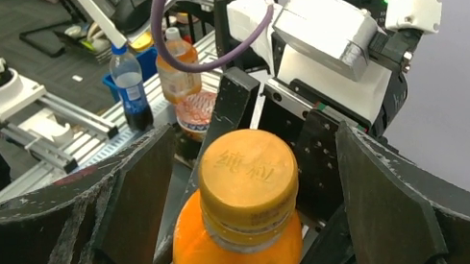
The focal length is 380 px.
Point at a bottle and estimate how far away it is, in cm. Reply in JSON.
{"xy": [238, 227], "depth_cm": 14.1}
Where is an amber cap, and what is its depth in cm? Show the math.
Position in the image: (249, 168)
Edges: (248, 130), (248, 245)
Size in the image = 245 - 130 = 115 px
Actual size ≈ 4.6 cm
Distance = focal length × actual size / size in the image = 380 × 4.6 / 115 = 15.2 cm
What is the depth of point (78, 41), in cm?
249.6
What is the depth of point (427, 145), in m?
0.801
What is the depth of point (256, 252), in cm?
15.7
